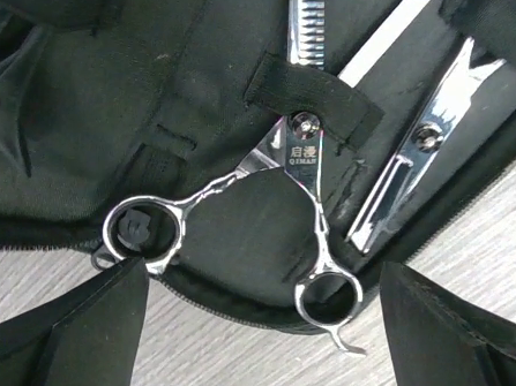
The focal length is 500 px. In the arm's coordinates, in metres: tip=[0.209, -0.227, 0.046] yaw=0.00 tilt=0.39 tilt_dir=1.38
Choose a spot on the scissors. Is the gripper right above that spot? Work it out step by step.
Scissors: pixel (446, 107)
Where the gripper would land: (254, 218)
Gap right in the image ≈ 0.061 m
Gap up in the image ≈ 0.040 m
Image right, in the arm's axes = (cos(yaw), sin(yaw)) = (cos(0.00), sin(0.00)) = (1.000, 0.000)
Image up, in the arm's axes = (-sin(yaw), cos(yaw)) = (0.000, 1.000)
Move = gap right · image right + gap up · image up = 0.061 · (1.000, 0.000) + 0.040 · (0.000, 1.000) = (0.061, 0.040) m
New position = tip + move = (0.209, -0.227) + (0.061, 0.040) = (0.270, -0.187) m
Distance to move = √(0.061² + 0.040²) = 0.073 m
Lined up (within 0.02 m)? 0.073 ≥ 0.02, so no
